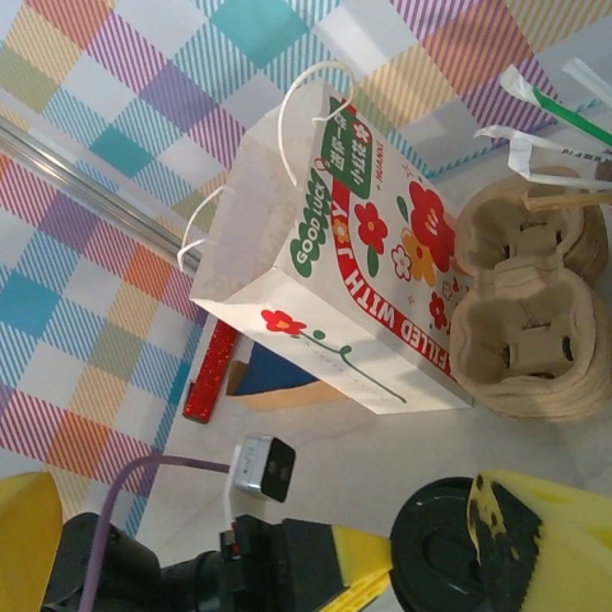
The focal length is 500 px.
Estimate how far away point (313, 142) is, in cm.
38.9
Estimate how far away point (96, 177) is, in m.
0.916
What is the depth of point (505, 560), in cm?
8.0
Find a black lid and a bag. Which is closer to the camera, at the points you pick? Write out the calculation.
Black lid: at (435, 574), depth ≈ 27.0 cm
Bag: at (330, 268), depth ≈ 37.2 cm
Compare the depths: 27.0 < 37.2
Answer: black lid
